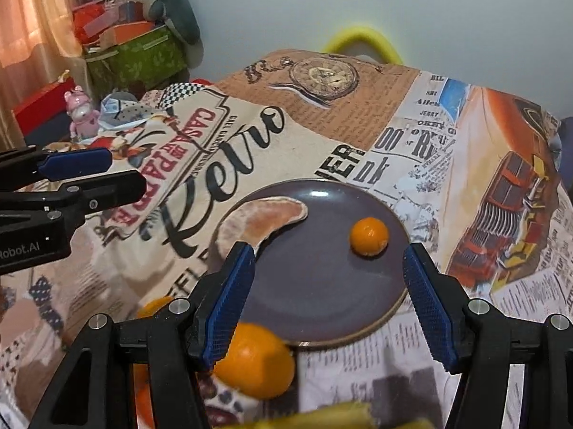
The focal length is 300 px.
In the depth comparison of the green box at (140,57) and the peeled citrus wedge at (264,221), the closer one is the peeled citrus wedge.
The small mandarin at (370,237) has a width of 4 cm.
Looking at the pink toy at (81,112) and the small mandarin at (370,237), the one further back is the pink toy.
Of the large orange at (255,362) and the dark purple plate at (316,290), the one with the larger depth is the dark purple plate.
